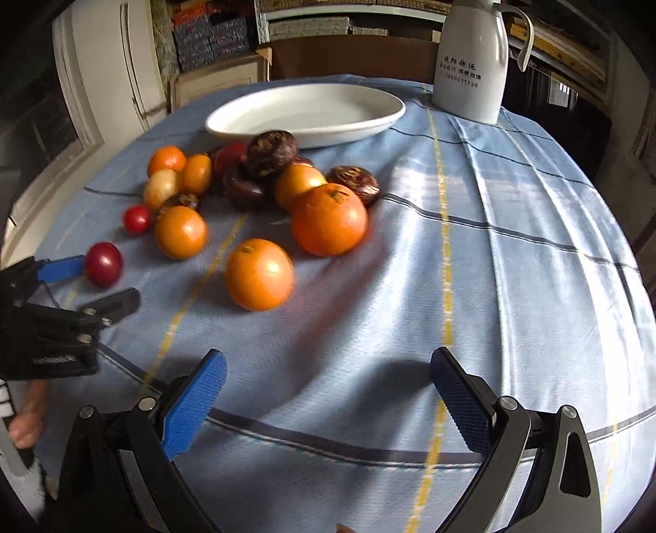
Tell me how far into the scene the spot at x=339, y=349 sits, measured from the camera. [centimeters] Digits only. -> 12.1
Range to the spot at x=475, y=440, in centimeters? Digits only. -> 6.2
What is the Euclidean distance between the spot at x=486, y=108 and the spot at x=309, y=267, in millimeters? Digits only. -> 449
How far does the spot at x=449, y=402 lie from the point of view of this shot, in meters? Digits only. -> 0.088
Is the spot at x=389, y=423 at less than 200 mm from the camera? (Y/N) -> Y.
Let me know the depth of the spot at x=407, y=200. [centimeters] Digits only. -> 18.2
